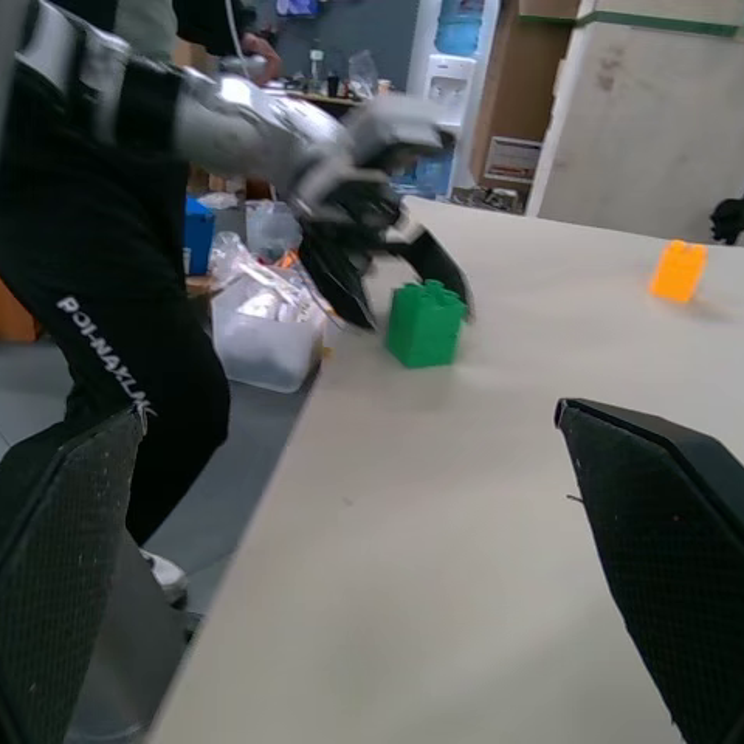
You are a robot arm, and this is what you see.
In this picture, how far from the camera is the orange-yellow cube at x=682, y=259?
Its depth is about 50.0 cm.
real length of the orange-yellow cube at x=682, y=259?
Looks like 4.8 cm.
